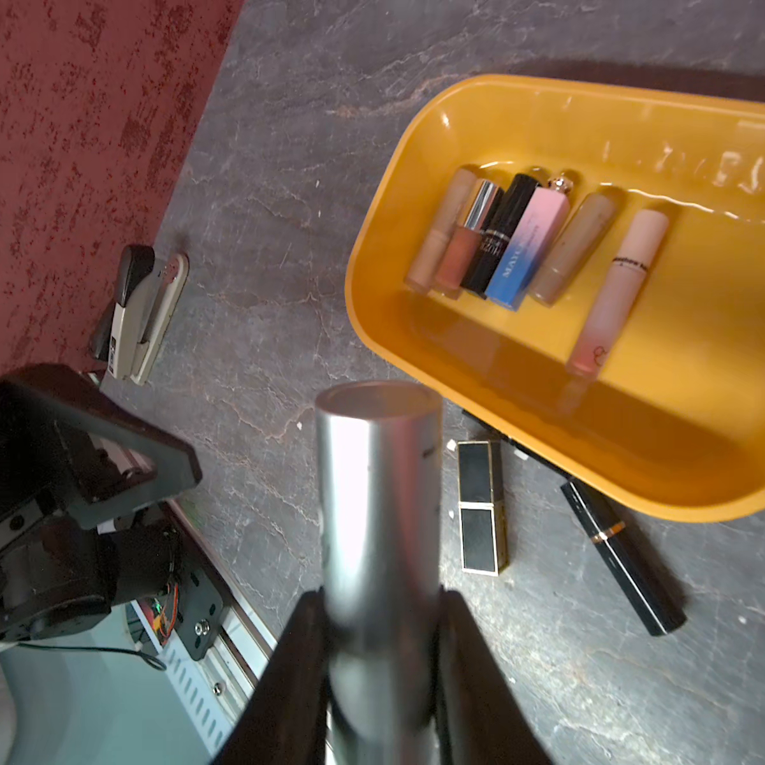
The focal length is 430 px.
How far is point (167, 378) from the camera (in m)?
0.498
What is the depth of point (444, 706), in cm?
7.4
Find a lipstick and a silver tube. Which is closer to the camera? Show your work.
Lipstick: pixel (499, 229), depth ≈ 27.7 cm
Silver tube: pixel (380, 421), depth ≈ 6.9 cm
Compare the depths: 6.9 < 27.7
Closer to the camera: silver tube
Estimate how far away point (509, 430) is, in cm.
21.7
